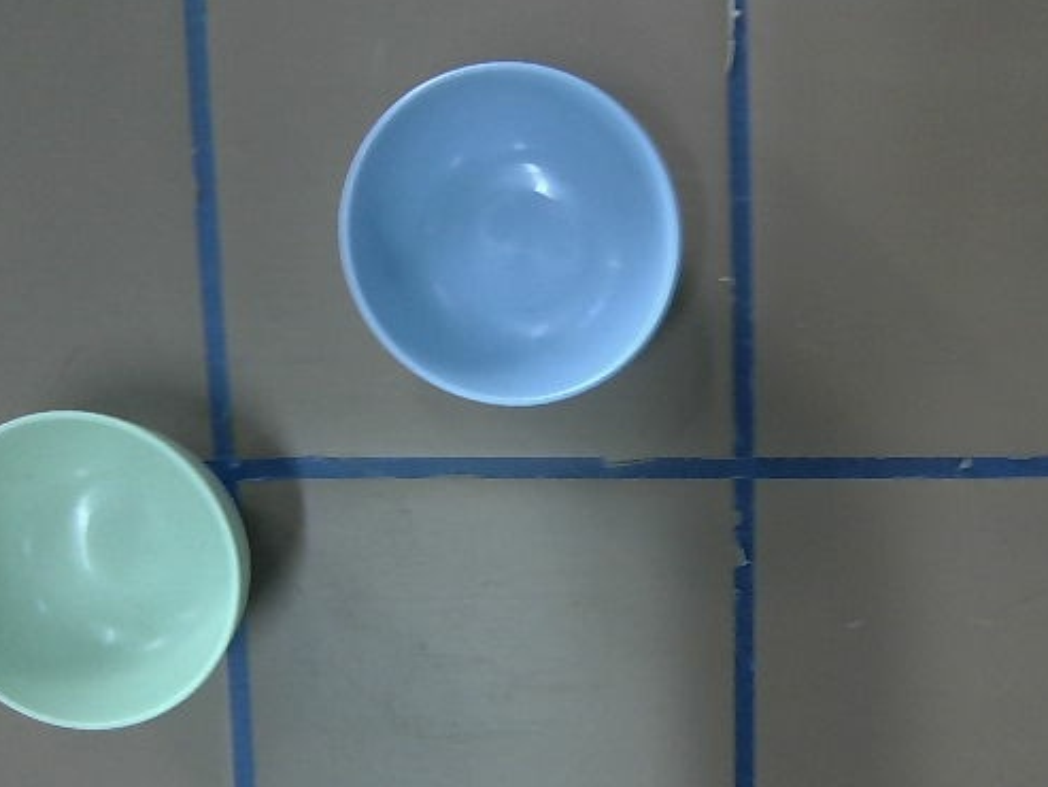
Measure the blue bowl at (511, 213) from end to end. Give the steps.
Real span ~ 13.6 cm
Edges: (388, 111), (631, 354)
Span in the image = sqrt((631 - 388)**2 + (354 - 111)**2) = 344 px
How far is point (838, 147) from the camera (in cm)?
44.1
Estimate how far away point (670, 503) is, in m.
0.460
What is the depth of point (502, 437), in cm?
45.9
